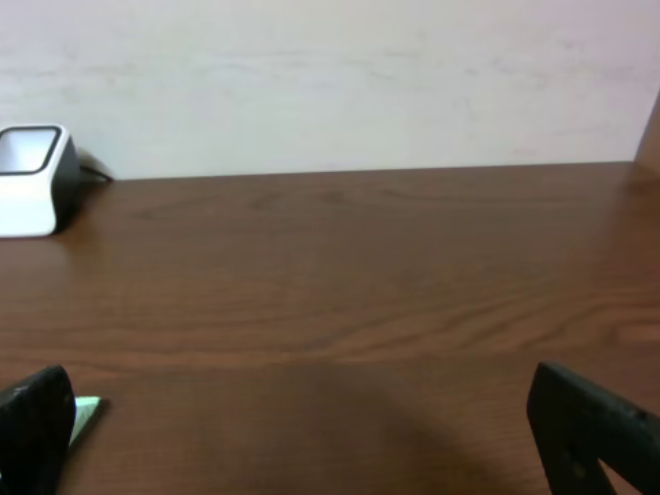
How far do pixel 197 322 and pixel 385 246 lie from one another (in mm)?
197

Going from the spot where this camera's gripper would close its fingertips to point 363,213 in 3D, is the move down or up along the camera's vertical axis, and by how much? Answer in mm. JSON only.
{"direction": "up", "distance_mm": 72}

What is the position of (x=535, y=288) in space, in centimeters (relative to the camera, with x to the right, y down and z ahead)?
(17.5, 3.5, 39.6)

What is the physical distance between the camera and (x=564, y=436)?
9.0cm

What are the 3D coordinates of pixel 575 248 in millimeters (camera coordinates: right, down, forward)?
(238, 1, 452)

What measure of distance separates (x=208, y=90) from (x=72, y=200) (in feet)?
0.673

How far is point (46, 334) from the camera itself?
0.325 m

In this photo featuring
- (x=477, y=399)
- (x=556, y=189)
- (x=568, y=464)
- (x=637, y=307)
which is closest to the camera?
(x=568, y=464)

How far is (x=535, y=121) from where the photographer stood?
0.601 m

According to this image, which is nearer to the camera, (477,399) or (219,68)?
(477,399)

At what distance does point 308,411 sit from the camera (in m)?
0.279

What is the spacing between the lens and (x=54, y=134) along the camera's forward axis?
0.467 m

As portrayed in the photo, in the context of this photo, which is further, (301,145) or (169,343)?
(301,145)

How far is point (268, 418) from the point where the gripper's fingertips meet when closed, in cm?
19.5

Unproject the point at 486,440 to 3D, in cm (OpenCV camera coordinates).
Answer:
(9.1, 11.3, 26.8)

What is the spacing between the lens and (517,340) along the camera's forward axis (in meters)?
0.341

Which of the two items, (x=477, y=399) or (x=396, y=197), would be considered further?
(x=396, y=197)

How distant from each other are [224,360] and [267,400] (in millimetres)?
47

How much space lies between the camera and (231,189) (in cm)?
54.9

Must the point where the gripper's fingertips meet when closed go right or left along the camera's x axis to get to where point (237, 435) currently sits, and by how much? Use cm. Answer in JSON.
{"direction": "left", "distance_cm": 4.8}

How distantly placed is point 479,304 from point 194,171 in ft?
1.284

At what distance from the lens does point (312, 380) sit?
0.986ft

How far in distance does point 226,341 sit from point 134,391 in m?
0.071

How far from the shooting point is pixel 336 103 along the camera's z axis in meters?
0.555

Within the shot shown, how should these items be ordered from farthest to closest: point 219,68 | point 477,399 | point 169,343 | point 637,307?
point 219,68 > point 637,307 > point 169,343 > point 477,399

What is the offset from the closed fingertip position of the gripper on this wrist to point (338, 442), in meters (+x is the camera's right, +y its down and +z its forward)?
(0.012, 0.080, 0.168)

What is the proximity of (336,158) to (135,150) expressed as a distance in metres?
0.260
